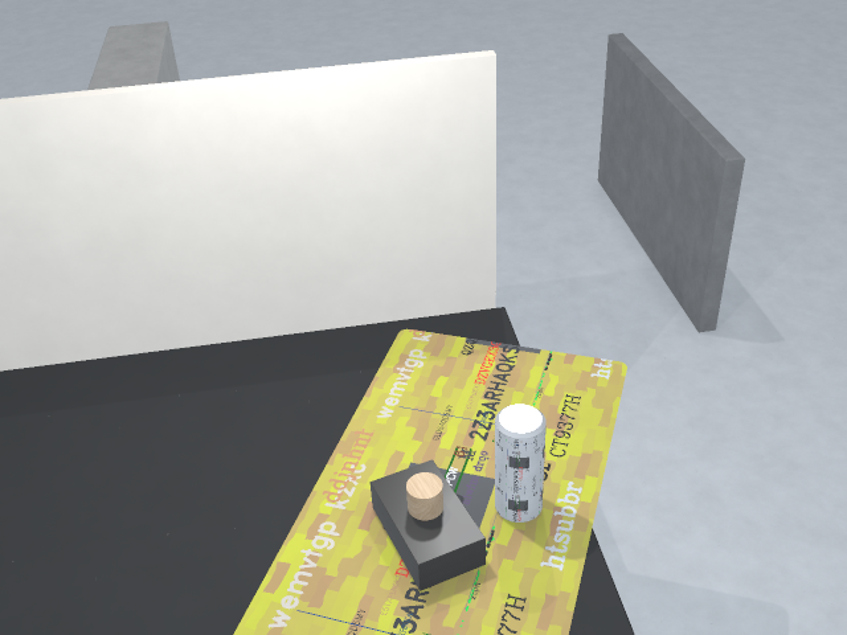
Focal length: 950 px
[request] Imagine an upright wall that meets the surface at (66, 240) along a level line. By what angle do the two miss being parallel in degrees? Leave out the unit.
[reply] 0
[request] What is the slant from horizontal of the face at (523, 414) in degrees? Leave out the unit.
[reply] 0
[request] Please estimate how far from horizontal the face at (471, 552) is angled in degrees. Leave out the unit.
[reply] 89
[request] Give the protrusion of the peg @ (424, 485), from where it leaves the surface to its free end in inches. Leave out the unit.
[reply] 1.3
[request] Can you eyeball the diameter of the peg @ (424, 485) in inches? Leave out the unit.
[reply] 1.5
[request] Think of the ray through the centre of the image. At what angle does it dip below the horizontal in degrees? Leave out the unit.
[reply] 36
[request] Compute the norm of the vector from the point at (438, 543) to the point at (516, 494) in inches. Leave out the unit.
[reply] 4.1
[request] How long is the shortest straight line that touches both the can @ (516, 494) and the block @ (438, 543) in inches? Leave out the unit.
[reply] 1.7
